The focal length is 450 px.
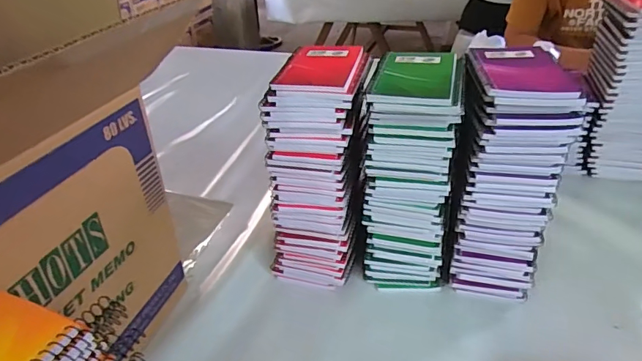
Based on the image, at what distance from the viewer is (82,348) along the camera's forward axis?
0.984 feet

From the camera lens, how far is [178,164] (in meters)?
0.919

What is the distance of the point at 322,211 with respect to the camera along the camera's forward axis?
549 millimetres

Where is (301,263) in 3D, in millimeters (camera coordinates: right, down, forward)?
(-26, 109, 596)

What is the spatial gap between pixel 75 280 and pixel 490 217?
0.430m

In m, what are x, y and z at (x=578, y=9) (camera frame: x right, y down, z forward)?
(0.709, -0.472, 1.241)

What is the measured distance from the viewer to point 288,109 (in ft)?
1.596

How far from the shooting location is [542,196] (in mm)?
489

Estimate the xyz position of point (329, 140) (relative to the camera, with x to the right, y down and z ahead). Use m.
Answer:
(0.010, -0.045, 0.501)

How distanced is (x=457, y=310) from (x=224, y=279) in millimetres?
308

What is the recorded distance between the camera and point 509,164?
1.567 feet

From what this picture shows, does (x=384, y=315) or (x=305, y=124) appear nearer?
(x=305, y=124)

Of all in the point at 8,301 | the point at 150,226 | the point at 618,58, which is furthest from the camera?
the point at 618,58

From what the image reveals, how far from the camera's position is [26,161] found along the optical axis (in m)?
0.349

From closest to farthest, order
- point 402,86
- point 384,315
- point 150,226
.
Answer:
1. point 402,86
2. point 150,226
3. point 384,315

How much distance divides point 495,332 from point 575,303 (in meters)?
0.118

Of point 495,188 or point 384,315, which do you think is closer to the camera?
point 495,188

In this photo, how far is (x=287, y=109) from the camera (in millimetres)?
486

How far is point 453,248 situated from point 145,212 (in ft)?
1.192

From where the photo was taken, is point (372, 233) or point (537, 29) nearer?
point (372, 233)

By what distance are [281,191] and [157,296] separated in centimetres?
19.4

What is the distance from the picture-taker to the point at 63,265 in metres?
0.397

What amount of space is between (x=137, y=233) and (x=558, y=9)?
4.197 feet
